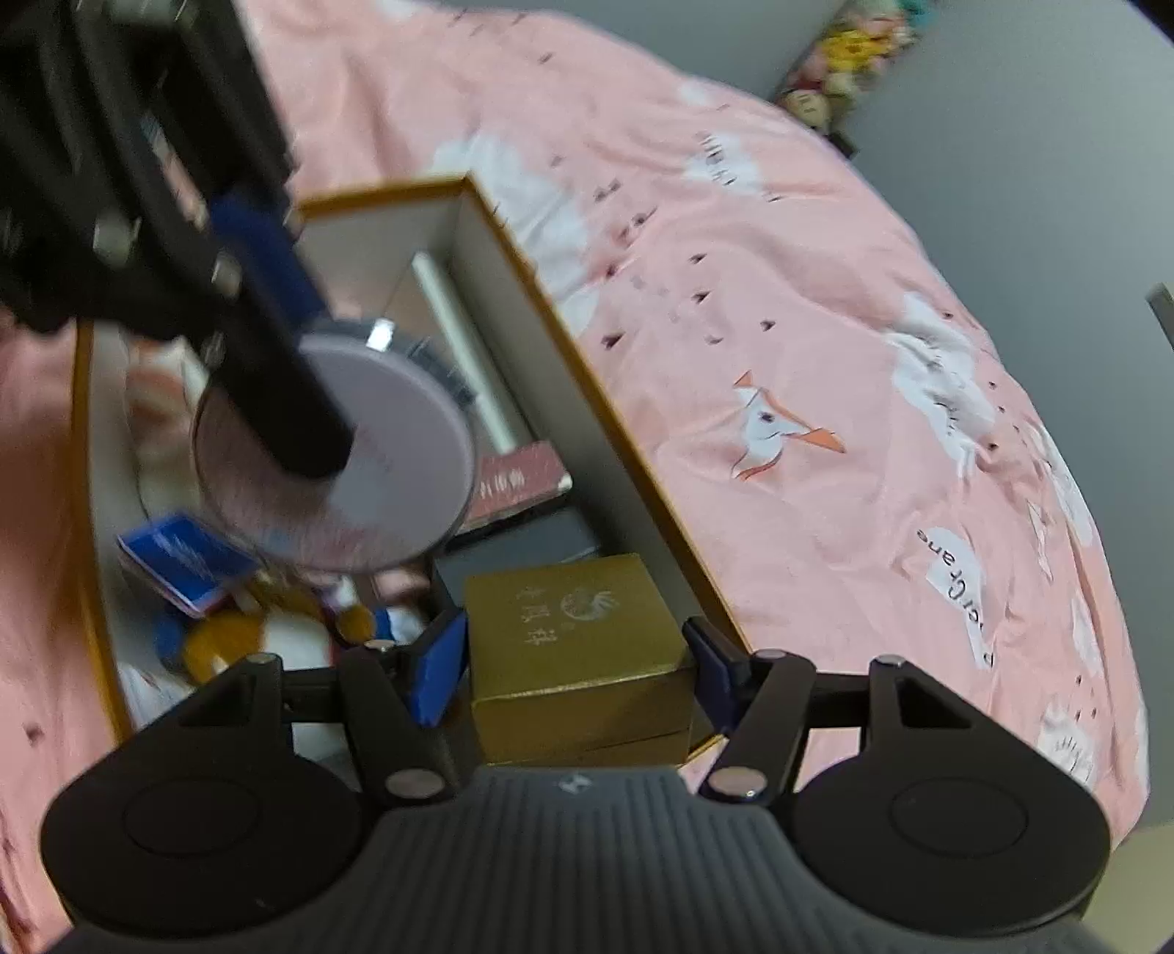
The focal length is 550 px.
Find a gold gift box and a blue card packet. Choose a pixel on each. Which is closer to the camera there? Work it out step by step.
Gold gift box: pixel (580, 664), depth ~ 11.5 cm
Blue card packet: pixel (193, 568), depth ~ 16.4 cm
Compare the depths: 11.5 < 16.4
Closer to the camera: gold gift box
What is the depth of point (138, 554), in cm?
14.8
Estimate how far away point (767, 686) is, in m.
0.081
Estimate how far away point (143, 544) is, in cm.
15.3
